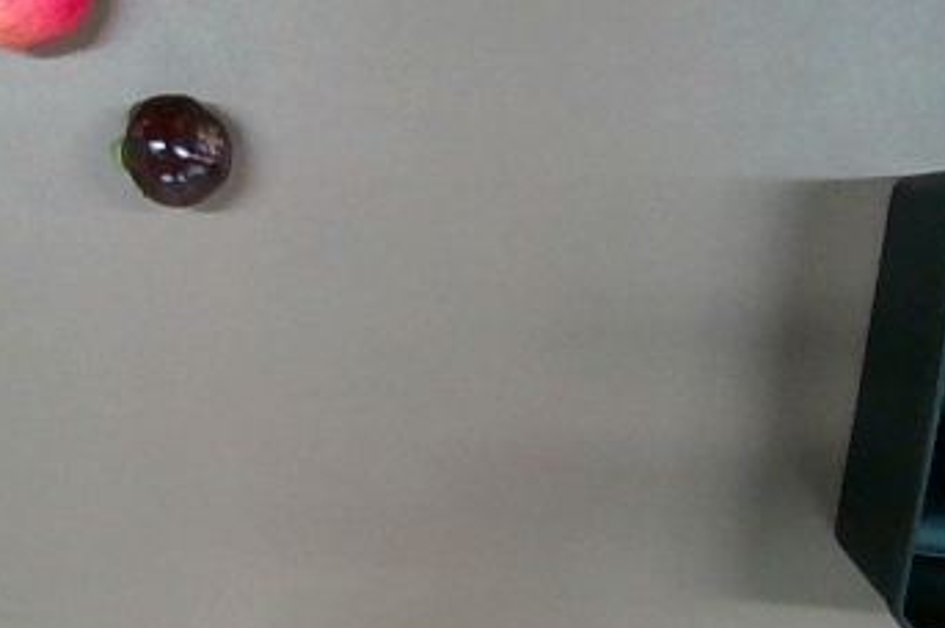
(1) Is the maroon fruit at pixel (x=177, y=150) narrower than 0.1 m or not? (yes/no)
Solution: yes
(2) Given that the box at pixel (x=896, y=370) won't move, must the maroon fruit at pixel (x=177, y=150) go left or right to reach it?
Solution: right
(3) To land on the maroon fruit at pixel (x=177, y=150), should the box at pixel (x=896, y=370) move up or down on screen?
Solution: up
